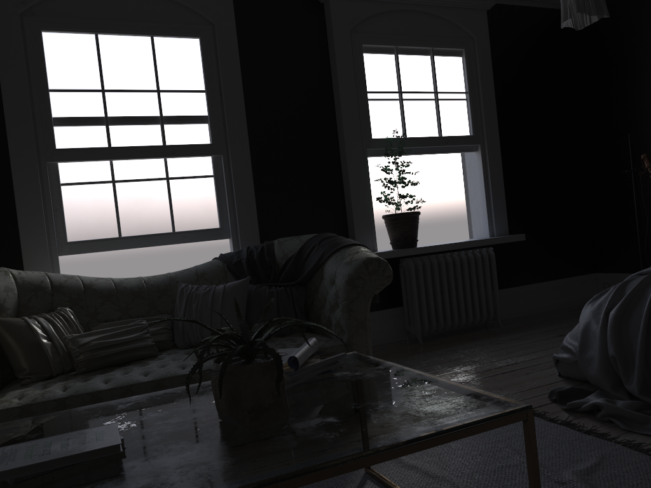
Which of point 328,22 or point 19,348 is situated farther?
point 328,22

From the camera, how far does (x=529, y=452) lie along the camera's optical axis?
5.18 ft

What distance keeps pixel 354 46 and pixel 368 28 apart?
0.26m

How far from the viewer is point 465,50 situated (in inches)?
232

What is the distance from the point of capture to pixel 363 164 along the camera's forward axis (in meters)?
5.36

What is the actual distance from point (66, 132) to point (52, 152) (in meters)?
0.20

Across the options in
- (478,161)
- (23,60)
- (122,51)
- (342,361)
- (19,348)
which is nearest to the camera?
(342,361)

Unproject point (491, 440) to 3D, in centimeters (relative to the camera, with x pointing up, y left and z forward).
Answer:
(-92, -83, 280)

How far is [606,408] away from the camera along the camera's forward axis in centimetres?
284

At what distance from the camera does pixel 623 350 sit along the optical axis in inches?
123

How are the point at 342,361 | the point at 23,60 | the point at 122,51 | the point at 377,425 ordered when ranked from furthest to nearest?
1. the point at 122,51
2. the point at 23,60
3. the point at 342,361
4. the point at 377,425

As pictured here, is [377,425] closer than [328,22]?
Yes

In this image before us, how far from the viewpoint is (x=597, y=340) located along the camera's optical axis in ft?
10.7

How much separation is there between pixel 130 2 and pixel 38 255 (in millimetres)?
2158

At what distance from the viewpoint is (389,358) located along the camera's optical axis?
4.87 m

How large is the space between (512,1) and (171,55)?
392 cm

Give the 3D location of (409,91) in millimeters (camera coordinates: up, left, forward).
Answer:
(1644, -843, 5643)

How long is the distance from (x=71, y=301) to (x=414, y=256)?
3266mm

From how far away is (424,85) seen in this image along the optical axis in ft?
18.7

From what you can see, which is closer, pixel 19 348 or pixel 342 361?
pixel 342 361

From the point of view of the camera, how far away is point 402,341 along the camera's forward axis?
18.2ft

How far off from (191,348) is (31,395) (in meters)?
1.06

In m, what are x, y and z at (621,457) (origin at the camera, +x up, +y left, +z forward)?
(-0.88, -1.29, 2.45)
